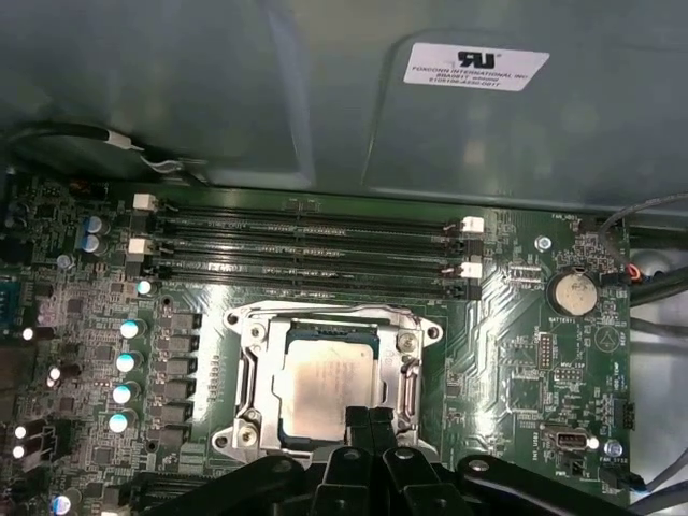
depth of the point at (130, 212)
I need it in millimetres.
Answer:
Somewhere near 205 millimetres.
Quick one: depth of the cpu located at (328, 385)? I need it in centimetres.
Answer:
Somewhere near 19.0 centimetres.
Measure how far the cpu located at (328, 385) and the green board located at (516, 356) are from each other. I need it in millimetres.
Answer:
About 90 millimetres.
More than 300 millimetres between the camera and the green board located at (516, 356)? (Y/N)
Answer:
N
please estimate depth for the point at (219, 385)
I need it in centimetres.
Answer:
About 19.7 centimetres.
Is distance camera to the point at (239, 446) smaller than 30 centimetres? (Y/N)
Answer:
Y
